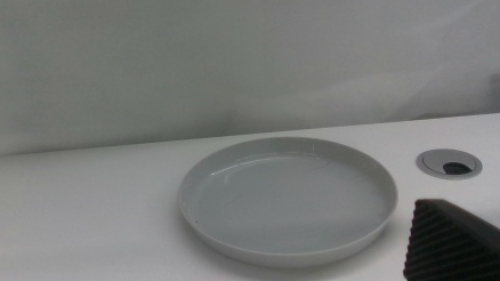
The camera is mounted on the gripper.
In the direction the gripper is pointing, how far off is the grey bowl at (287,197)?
308 millimetres
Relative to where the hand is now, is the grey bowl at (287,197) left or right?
right
